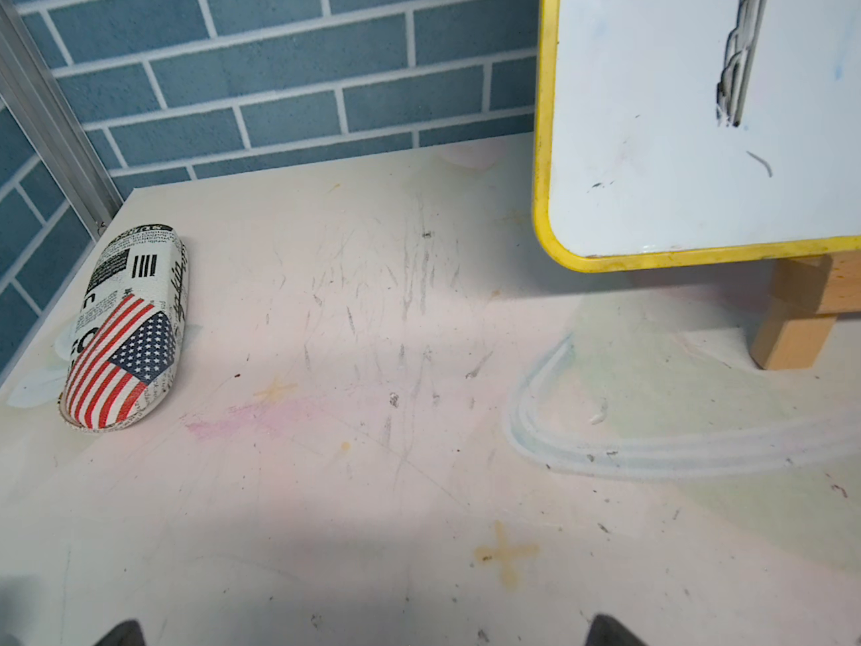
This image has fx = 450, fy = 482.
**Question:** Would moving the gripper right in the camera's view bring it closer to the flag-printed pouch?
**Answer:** no

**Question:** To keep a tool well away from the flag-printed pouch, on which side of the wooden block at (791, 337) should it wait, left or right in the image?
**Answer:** right

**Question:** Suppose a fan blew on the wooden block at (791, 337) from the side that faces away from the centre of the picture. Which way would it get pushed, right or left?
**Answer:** left

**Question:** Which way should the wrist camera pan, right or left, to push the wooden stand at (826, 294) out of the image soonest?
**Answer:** left

